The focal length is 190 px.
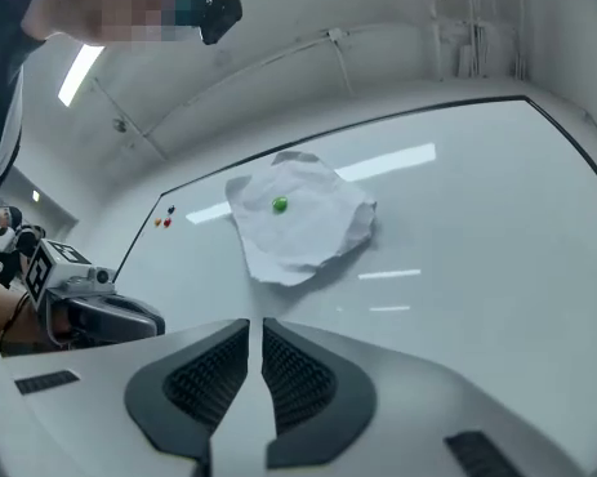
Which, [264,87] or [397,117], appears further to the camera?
[264,87]

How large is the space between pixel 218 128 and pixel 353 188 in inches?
78.28

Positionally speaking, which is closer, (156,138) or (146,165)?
(156,138)

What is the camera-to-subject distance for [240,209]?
388 mm

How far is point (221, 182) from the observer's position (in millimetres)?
494

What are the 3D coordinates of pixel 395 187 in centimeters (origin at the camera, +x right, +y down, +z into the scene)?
(15.1, -7.6, 29.0)

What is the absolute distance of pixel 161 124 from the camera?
1601 mm

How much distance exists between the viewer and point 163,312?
12.48 inches

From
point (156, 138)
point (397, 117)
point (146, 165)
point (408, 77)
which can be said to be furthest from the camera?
point (146, 165)

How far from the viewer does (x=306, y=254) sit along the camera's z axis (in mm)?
274

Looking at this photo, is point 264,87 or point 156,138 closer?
point 264,87

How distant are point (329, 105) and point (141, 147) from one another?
231.4cm

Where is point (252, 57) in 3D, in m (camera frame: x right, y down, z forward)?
(-0.325, -1.574, 1.257)

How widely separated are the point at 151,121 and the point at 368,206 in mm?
2555

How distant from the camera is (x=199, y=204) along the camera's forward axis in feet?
1.577

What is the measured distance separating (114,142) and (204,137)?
4.801 feet

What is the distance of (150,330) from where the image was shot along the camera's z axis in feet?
0.425

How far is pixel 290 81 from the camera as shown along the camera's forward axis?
133.6 centimetres

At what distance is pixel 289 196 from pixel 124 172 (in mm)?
3380

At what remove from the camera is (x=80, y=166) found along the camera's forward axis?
5.886 ft

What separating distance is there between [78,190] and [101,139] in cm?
100.6

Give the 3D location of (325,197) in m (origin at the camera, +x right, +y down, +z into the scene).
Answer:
(0.046, -0.067, 0.325)

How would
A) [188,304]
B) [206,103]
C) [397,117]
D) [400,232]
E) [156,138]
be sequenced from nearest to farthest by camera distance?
[400,232] → [188,304] → [397,117] → [206,103] → [156,138]
